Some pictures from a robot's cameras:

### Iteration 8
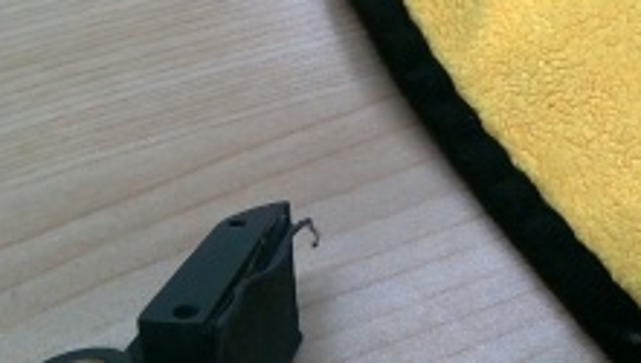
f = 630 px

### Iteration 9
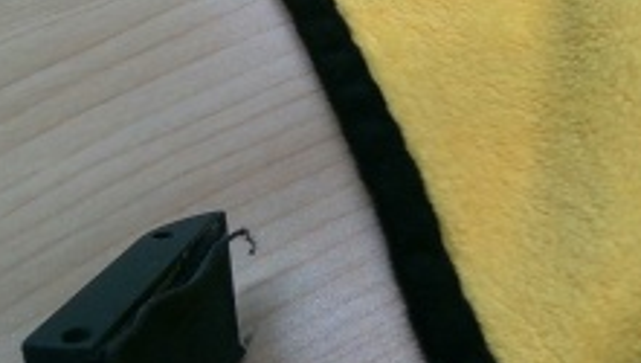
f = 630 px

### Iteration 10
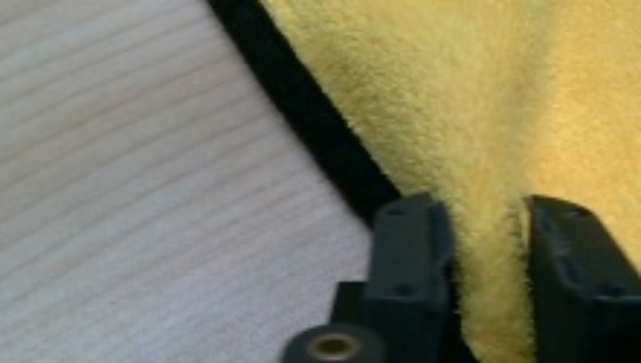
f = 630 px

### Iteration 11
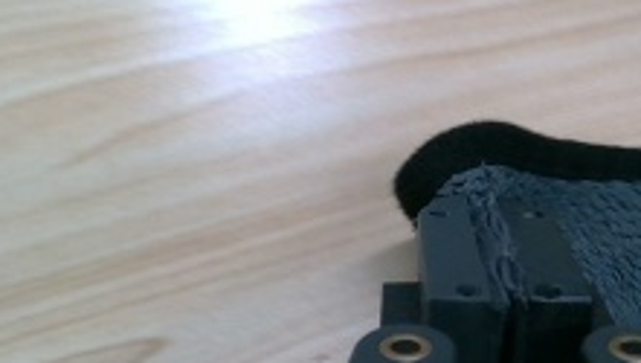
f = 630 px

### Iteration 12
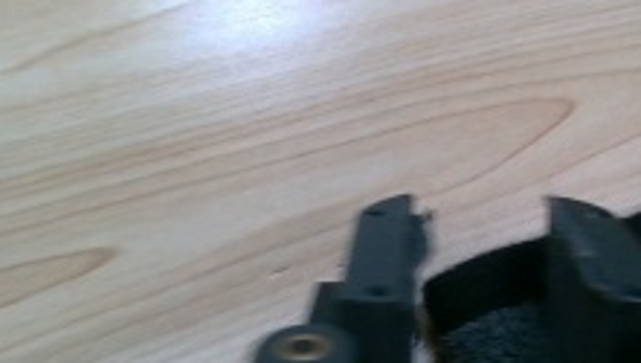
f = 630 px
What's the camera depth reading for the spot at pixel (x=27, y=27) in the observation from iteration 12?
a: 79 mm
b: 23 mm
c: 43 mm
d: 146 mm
d: 146 mm
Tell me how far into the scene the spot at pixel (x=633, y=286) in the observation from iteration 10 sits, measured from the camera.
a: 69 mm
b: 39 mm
a: 69 mm
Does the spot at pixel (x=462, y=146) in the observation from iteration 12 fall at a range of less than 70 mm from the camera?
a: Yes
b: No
b: No
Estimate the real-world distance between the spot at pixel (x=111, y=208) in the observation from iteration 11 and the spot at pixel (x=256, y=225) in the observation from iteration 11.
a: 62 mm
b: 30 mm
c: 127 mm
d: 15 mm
b: 30 mm
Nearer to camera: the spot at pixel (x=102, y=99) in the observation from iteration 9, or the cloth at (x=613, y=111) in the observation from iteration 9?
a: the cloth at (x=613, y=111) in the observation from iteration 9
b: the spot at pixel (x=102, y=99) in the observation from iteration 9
a: the cloth at (x=613, y=111) in the observation from iteration 9
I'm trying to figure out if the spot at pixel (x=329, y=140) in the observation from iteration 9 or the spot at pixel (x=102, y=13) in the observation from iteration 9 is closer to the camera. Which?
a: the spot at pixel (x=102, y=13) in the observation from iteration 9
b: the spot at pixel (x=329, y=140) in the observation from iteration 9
b: the spot at pixel (x=329, y=140) in the observation from iteration 9
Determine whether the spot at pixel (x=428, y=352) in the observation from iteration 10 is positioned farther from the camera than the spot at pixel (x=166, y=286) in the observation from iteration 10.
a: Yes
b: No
b: No
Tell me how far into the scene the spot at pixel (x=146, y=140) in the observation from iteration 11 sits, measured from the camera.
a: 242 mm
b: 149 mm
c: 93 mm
b: 149 mm
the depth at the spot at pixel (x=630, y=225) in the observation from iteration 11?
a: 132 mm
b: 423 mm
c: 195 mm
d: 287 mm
a: 132 mm
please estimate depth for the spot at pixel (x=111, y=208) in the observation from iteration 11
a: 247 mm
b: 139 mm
b: 139 mm
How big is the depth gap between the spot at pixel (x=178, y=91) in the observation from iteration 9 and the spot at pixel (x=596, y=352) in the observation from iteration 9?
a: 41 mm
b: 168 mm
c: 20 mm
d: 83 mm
a: 41 mm
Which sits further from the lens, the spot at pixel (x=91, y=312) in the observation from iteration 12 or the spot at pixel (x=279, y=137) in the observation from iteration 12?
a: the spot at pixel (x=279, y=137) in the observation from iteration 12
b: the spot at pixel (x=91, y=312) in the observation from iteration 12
a: the spot at pixel (x=279, y=137) in the observation from iteration 12
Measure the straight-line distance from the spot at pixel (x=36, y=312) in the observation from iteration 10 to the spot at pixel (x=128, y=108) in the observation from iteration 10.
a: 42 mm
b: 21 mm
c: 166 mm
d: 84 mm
a: 42 mm
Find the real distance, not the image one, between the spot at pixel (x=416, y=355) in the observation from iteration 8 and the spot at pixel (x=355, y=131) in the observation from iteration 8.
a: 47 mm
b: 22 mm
a: 47 mm
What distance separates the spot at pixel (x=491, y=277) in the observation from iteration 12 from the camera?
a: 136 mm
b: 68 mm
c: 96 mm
c: 96 mm
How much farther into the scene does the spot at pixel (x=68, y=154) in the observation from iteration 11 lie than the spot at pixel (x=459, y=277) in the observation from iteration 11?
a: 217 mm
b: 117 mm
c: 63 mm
c: 63 mm
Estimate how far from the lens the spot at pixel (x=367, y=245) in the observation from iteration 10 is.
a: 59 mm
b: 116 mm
b: 116 mm
